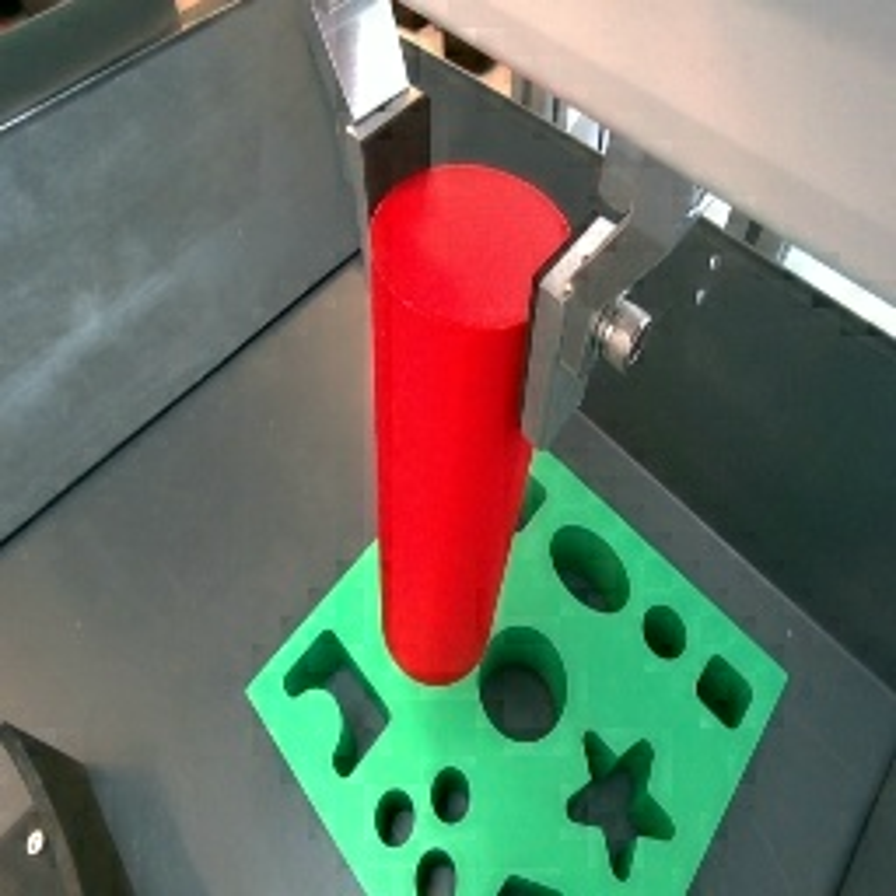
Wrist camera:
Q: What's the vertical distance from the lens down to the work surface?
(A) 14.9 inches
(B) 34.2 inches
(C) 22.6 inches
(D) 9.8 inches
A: A
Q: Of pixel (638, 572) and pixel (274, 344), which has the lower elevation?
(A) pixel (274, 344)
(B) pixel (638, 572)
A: A
